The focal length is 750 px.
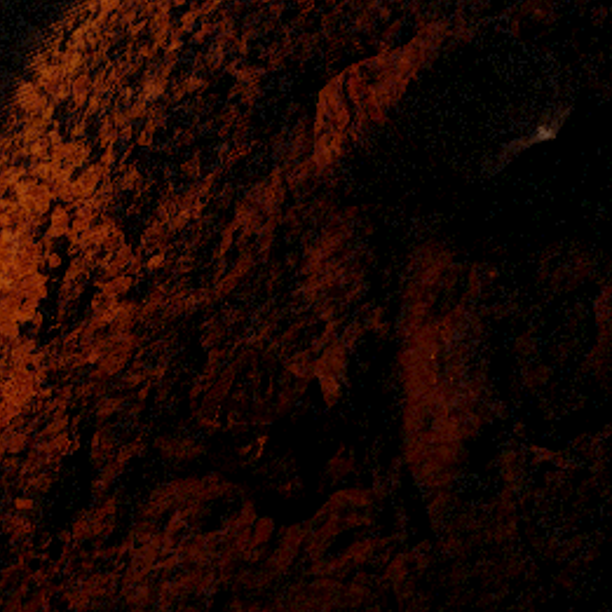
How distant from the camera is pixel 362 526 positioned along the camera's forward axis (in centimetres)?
119

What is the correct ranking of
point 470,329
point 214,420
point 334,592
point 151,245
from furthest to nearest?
point 151,245, point 214,420, point 470,329, point 334,592

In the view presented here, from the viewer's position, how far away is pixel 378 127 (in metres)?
1.35

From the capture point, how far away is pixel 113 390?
1.45 m

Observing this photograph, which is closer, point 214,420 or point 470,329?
point 470,329

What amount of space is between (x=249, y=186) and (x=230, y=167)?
68mm

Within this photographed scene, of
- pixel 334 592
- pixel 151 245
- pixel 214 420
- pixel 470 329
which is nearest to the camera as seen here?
pixel 334 592

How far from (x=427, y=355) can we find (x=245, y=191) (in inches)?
20.5

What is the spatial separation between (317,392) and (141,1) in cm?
105

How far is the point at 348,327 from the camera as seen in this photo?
138cm

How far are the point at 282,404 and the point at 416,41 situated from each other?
0.68 m

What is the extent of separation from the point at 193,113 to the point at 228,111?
0.08 metres

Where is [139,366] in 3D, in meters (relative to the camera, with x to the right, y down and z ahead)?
(-0.34, 0.12, 1.46)

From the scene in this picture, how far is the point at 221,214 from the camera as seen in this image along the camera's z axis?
5.07ft

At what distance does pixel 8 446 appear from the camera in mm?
1442

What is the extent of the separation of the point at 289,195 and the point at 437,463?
59 centimetres

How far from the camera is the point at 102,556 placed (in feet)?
4.32

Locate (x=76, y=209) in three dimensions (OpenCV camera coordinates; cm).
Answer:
(-52, -22, 163)

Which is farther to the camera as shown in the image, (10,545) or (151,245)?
(151,245)

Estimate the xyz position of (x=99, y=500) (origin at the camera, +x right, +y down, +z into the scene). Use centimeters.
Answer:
(-39, 37, 137)

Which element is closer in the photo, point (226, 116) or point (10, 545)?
point (10, 545)

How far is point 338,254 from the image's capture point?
4.75 ft

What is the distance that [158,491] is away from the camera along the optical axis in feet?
4.48
